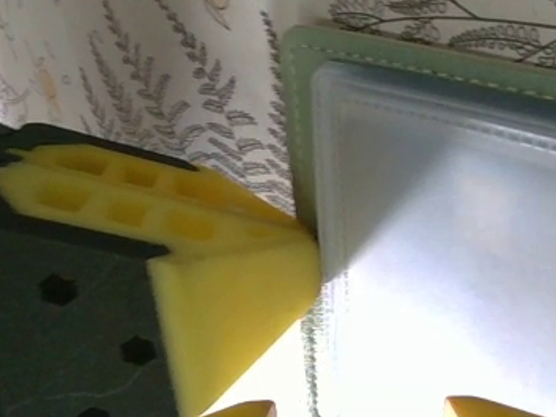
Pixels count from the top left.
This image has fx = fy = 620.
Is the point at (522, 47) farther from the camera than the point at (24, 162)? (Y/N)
N

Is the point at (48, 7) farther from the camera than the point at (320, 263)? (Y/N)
Y

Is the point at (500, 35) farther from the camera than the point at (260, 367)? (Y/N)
N

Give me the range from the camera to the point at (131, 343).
I'd say 11.2 cm.

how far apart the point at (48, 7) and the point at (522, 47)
I'd say 17.5 cm.

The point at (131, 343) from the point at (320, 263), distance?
4.2 cm

